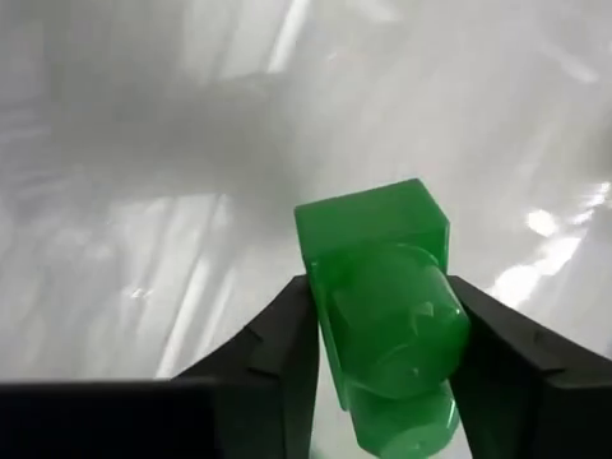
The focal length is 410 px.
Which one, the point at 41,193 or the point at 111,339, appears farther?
the point at 111,339

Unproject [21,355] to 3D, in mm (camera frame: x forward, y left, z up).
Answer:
(143, 95, -42)

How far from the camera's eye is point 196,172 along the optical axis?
0.141 meters

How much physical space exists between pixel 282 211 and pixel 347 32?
0.219 feet

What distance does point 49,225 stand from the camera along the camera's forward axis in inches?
5.15

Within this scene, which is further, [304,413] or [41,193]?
[41,193]

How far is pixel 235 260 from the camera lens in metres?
0.158

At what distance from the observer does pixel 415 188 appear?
0.320ft

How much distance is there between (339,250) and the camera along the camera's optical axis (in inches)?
3.43

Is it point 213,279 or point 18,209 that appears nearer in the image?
point 18,209

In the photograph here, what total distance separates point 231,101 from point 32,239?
7.4cm

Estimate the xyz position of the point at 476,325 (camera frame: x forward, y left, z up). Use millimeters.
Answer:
(76, -32, -18)

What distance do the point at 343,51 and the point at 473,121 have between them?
69 millimetres

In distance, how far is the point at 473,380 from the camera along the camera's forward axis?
7.8 centimetres

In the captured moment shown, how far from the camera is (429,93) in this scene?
0.161 meters

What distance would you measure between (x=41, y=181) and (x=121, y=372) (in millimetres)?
76

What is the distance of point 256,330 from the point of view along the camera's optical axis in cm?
7.4

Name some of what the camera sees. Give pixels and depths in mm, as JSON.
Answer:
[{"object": "green block", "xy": [386, 306], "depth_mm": 78}]
